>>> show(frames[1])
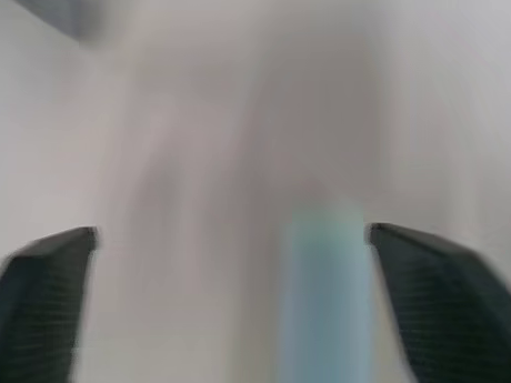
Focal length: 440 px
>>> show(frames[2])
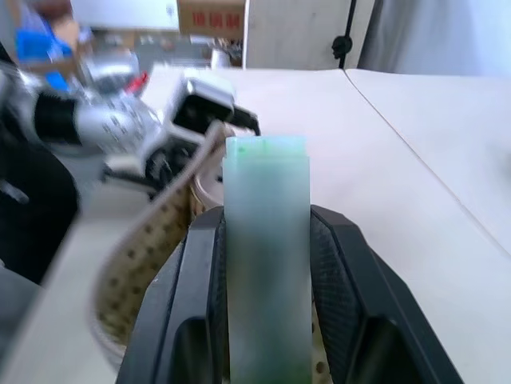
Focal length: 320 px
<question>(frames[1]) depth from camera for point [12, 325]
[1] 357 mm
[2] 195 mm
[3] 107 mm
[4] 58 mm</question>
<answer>[4]</answer>
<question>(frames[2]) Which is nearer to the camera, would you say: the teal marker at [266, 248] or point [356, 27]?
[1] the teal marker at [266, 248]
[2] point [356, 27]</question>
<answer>[1]</answer>
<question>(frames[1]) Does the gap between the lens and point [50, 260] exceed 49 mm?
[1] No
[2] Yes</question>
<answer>[2]</answer>
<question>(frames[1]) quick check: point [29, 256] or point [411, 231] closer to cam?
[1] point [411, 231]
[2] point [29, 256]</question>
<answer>[2]</answer>
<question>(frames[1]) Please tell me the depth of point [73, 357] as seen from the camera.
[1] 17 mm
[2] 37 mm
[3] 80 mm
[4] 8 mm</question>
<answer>[3]</answer>
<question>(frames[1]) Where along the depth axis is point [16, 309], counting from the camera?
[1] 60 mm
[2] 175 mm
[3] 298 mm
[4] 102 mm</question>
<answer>[1]</answer>
